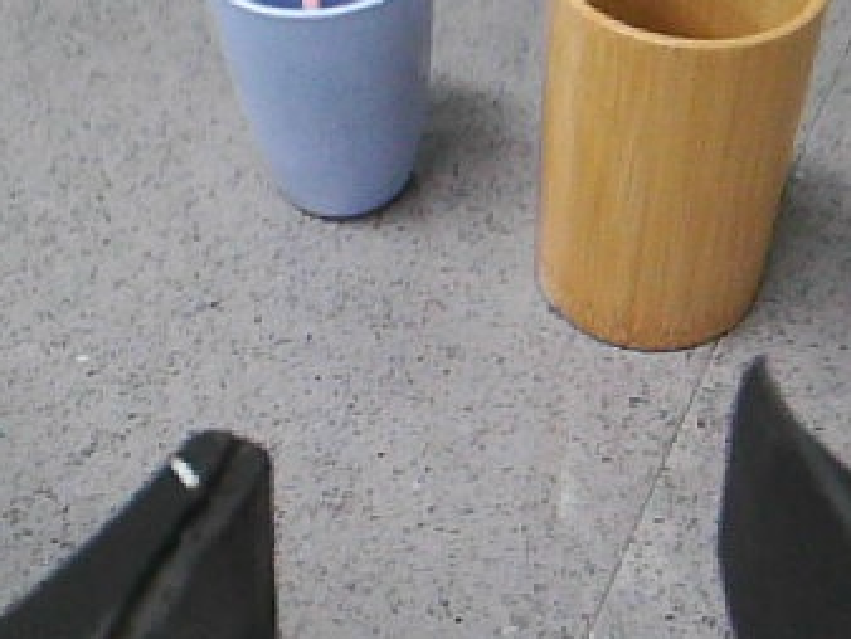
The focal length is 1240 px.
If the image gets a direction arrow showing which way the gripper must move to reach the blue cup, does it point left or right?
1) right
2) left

2)

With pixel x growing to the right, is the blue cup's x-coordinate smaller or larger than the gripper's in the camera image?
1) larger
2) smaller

2)

